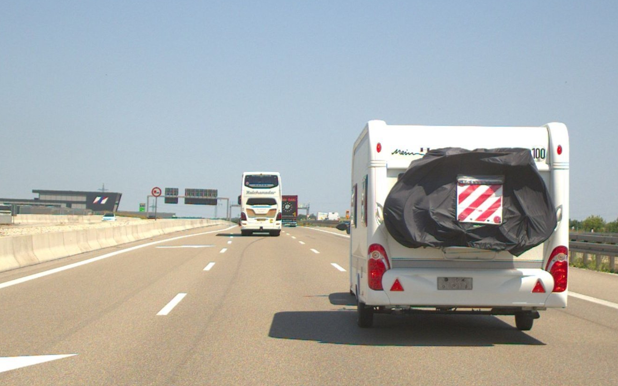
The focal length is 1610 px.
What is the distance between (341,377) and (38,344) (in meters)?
4.60

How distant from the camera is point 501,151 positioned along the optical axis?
16667 mm

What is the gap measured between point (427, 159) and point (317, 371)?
9.61 ft

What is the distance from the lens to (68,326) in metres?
20.6

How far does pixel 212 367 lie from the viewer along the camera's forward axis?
15476 millimetres

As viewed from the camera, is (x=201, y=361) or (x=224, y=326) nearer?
(x=201, y=361)

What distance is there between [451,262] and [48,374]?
4539 mm

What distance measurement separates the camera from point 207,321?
21713 millimetres

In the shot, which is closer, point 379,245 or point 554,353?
point 554,353

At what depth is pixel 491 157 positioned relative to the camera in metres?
16.4

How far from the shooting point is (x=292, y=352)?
55.7 feet

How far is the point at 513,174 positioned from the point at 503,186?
0.17 metres

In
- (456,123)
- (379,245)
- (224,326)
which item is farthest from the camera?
(224,326)

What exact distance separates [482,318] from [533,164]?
4.04 metres

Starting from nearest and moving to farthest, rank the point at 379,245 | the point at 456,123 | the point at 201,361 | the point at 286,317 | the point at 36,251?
1. the point at 201,361
2. the point at 456,123
3. the point at 379,245
4. the point at 286,317
5. the point at 36,251

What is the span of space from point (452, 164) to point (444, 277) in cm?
126

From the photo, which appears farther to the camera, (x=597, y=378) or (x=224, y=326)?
(x=224, y=326)

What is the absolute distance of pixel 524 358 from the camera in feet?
54.7

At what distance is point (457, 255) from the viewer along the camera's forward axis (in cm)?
1690

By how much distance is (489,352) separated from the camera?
1717 centimetres

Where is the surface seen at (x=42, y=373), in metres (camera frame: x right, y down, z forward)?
(-2.44, 1.65, 14.73)

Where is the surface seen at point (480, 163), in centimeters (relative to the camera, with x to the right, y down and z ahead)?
(176, -30, 1656)

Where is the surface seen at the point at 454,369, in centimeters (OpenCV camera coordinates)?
(140, 169, 1549)
